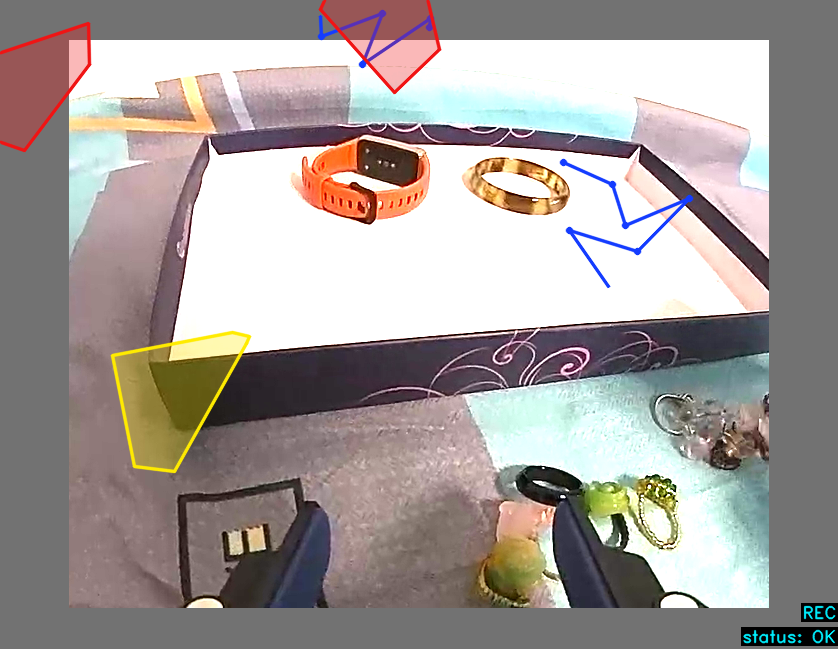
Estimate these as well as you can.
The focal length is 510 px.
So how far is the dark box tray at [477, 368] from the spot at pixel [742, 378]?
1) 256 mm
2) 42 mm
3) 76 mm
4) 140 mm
4)
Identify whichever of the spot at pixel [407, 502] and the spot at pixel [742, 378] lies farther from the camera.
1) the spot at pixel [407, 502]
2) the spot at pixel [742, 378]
2)
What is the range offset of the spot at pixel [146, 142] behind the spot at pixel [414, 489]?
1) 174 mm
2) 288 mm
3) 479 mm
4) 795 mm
1)
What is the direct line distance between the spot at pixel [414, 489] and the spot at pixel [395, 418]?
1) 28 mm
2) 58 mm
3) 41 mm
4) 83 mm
1)
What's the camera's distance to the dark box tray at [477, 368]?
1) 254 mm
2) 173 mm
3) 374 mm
2)
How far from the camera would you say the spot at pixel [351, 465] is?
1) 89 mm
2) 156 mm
2)
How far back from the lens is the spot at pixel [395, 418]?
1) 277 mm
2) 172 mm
2)
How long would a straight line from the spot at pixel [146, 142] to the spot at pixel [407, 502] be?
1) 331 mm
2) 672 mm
1)
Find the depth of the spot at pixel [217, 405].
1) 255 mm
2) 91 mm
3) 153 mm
3)
